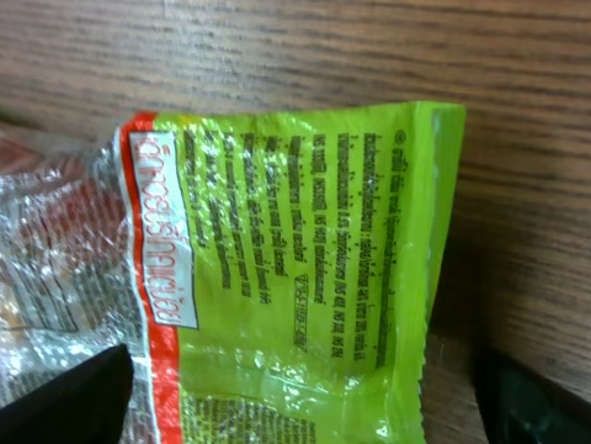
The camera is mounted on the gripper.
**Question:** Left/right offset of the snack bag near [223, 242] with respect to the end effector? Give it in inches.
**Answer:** left by 0.7 in

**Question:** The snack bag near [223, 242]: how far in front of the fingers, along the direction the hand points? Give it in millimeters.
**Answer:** 9 mm

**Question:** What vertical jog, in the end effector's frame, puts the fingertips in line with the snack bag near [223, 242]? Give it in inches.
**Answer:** up by 1.1 in

